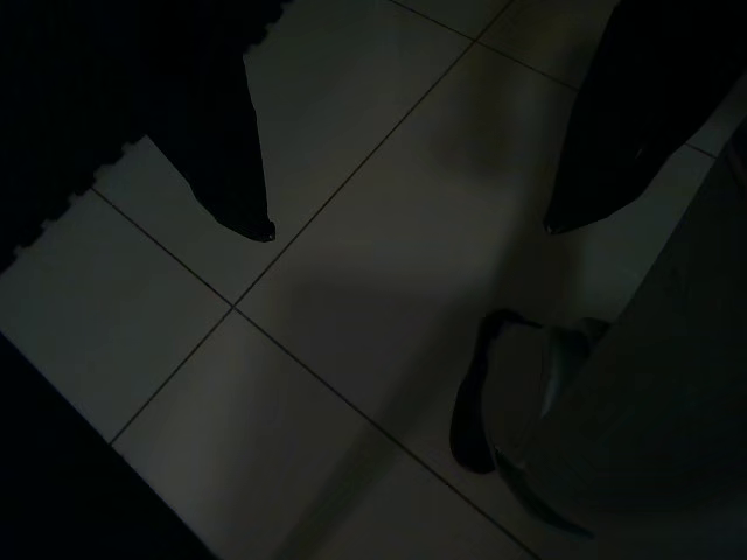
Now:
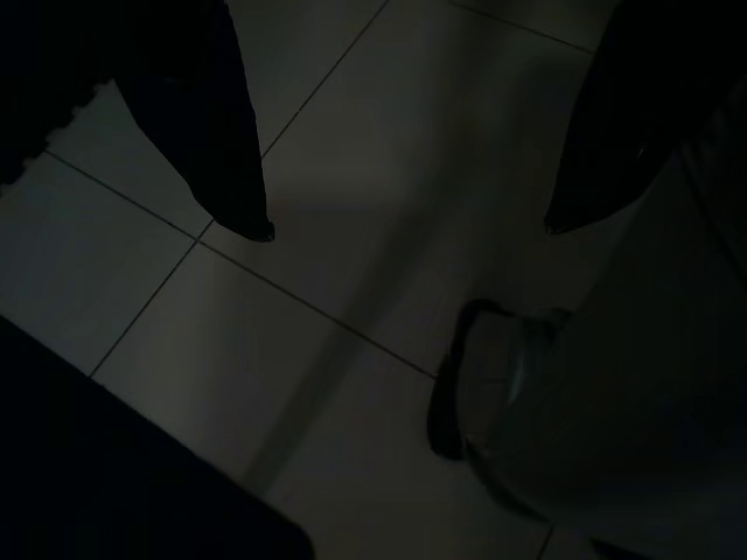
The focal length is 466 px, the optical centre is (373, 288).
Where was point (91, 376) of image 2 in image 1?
[111, 443]
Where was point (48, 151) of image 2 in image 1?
[94, 189]
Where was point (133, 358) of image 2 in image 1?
[156, 429]
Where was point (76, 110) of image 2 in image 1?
[126, 146]
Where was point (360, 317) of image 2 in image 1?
[396, 420]
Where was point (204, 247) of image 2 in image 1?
[240, 316]
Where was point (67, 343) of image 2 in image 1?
[92, 402]
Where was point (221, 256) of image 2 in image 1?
[256, 328]
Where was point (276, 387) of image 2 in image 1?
[299, 485]
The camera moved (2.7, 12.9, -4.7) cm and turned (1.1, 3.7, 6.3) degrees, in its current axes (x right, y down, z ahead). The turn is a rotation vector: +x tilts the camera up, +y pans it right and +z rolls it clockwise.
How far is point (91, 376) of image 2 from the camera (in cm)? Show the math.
Match in image 1: (111, 443)
Lens distortion: small
With the camera's turn undone = (111, 443) rotated by (-1.1, -3.7, -6.3) degrees = (88, 490)
Parallax in y = 490 - 376 = 114 px
Pixels from centre = 490 - 288 = 202 px
Depth = (focal length * move down - pixels from centre * move ahead) / parallax = (466 * 12.9 - 202 * (-4.7)) / 114 = (6011.4 - (-949.4)) / 114 = 6960.8 / 114 = 61.1 cm
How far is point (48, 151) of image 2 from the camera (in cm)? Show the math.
Match in image 1: (94, 189)
Lens distortion: small
With the camera's turn undone = (94, 189) rotated by (-1.1, -3.7, -6.3) degrees = (43, 228)
Parallax in y = 228 - 151 = 77 px
Pixels from centre = 228 - 288 = -60 px
Depth = (focal length * move down - pixels from centre * move ahead) / parallax = (466 * 12.9 - (-60) * (-4.7)) / 77 = (6011.4 - 282) / 77 = 5729.4 / 77 = 74.4 cm
